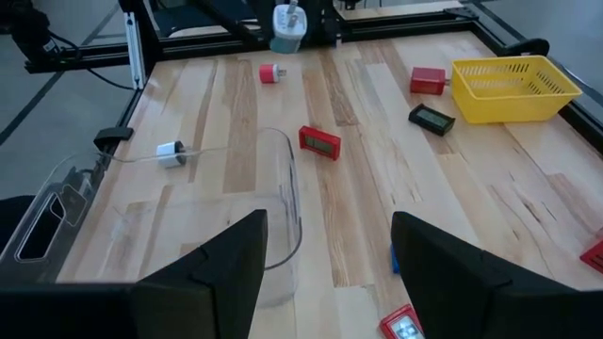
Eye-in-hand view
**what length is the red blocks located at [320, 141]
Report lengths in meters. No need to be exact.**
close to 0.07 m

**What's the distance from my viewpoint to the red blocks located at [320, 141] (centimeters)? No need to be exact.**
It's roughly 45 cm from the lens.

